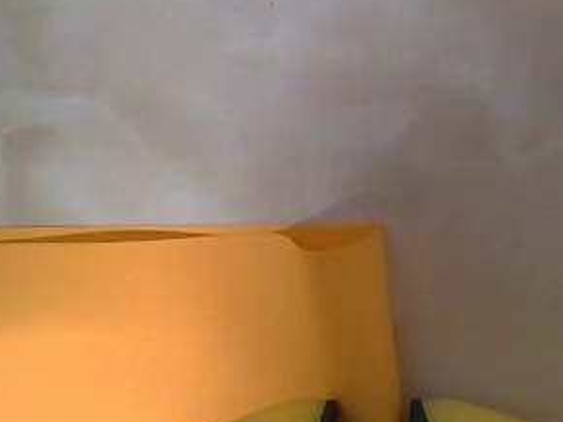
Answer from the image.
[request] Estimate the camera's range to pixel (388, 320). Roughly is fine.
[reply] 91 millimetres.
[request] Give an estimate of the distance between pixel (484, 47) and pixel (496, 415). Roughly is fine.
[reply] 41 millimetres.
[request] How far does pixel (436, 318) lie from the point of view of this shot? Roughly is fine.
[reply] 90 millimetres.
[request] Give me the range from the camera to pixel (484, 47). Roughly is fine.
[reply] 81 millimetres.
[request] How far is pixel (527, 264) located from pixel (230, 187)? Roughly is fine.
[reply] 37 millimetres.
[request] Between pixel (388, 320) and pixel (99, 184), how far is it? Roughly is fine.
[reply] 42 millimetres.
